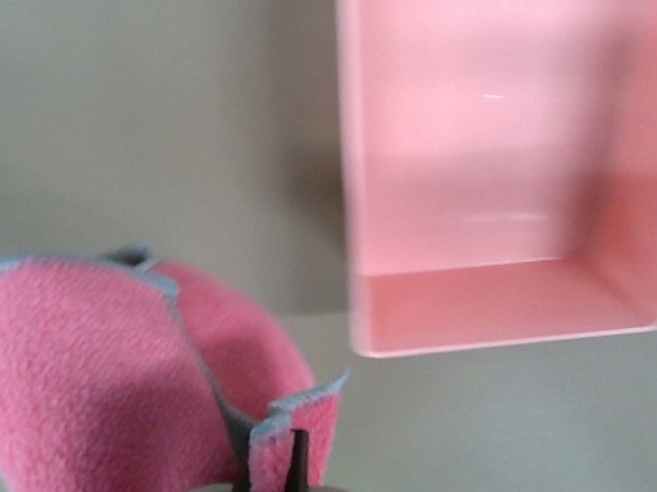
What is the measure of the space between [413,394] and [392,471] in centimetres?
11.4

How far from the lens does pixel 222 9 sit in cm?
40.7

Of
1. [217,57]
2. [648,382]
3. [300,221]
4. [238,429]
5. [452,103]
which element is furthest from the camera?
[648,382]

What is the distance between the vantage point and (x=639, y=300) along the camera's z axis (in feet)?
1.53

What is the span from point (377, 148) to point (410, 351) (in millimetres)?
160

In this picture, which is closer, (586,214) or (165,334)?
(165,334)

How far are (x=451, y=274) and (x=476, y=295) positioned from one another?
36 mm

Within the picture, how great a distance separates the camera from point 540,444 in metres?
0.65

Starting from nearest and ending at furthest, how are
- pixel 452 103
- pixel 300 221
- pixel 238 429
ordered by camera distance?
1. pixel 238 429
2. pixel 452 103
3. pixel 300 221

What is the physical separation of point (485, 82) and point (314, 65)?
13.2 centimetres

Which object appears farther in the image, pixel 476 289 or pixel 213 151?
pixel 476 289

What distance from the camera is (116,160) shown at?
1.483 feet

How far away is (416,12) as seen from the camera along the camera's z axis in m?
0.42

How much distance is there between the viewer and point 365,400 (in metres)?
0.59

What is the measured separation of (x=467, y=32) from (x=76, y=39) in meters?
0.28

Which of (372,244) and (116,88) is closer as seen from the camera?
(116,88)

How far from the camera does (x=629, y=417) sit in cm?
63.7

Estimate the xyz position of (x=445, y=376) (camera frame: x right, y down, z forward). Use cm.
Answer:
(11.7, 13.2, 58.6)

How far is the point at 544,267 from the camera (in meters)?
0.52

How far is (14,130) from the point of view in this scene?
17.06 inches

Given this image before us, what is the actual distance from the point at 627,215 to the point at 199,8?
36.8cm

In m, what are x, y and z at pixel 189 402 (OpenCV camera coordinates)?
(-0.037, 0.041, 0.153)

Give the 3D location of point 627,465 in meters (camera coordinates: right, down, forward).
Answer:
(0.348, 0.257, 0.676)
